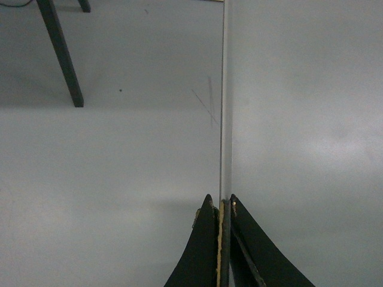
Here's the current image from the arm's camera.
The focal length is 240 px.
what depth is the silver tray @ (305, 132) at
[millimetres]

about 119 mm

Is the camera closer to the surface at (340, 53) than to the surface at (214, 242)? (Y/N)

N

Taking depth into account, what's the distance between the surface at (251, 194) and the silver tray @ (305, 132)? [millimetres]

about 42 mm

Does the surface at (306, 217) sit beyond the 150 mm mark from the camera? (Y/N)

N

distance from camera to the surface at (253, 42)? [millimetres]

about 126 mm

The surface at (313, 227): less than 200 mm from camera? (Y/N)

Y

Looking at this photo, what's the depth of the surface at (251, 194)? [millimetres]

about 111 mm

